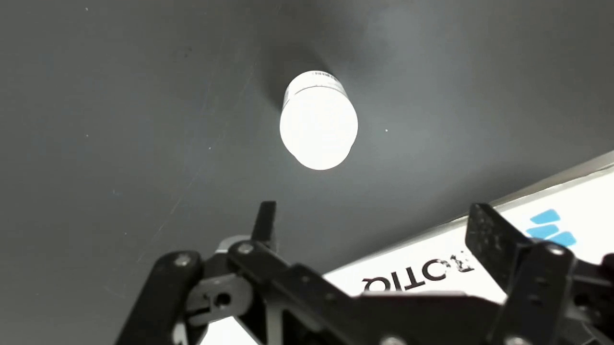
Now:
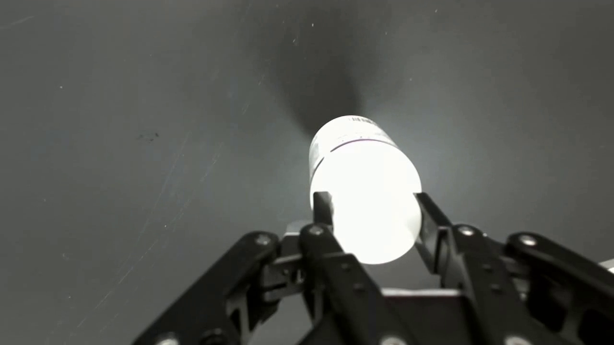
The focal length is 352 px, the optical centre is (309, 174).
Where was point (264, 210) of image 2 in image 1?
hidden
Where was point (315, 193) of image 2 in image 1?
moved
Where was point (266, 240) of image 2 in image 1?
on the gripper
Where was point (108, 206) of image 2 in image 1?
[150, 133]
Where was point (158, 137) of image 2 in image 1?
[191, 51]
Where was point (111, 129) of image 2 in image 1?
[143, 48]
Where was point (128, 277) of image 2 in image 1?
[179, 205]
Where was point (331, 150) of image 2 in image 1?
moved
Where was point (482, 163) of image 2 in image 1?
[530, 37]
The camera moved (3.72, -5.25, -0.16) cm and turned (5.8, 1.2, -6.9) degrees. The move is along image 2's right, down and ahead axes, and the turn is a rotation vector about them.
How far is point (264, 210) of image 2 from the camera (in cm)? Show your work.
In image 1: hidden, so can't triangulate
Depth ~ 32.8 cm
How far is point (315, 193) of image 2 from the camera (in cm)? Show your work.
In image 1: it moved, so can't triangulate
Depth ~ 16.2 cm
